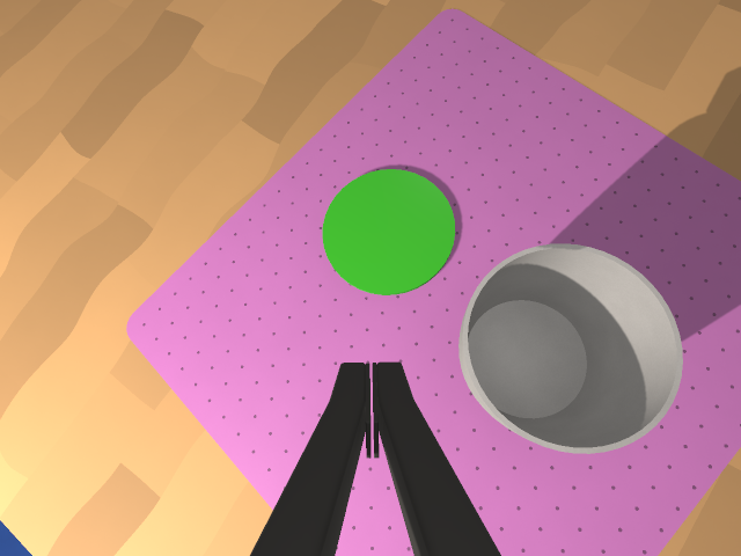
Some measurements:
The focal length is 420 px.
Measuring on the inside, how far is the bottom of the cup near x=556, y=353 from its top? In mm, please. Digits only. 77
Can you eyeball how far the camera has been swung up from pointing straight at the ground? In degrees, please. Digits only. 17
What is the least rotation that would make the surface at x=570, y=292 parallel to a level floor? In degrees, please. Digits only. 84
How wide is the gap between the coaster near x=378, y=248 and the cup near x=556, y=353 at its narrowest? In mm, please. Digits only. 36
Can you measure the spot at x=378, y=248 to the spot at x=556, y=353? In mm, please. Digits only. 124
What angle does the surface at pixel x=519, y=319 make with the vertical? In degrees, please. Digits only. 90
